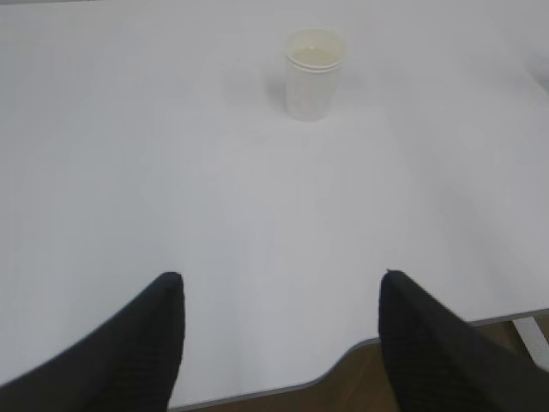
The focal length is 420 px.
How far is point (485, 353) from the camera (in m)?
0.077
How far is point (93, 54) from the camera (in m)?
0.552
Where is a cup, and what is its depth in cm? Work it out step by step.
Pixel: (315, 51)
Endpoints: (315, 29), (315, 119)
Apparent size = 119 - 29 = 90 px
Real size: about 10.0 cm
Distance = focal length * real size / apparent size = 420 * 10.0 / 90 = 46.7 cm
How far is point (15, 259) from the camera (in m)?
0.366
